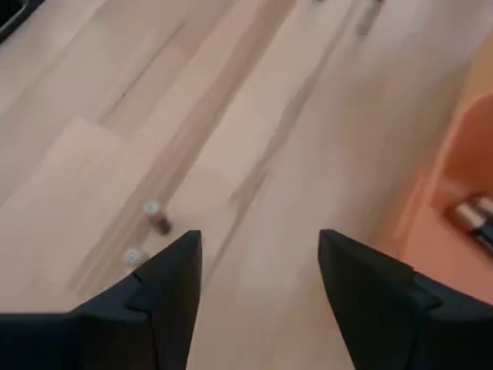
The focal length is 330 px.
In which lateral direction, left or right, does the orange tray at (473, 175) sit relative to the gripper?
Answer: Right
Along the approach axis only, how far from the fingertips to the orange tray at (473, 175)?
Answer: Around 9.5 centimetres
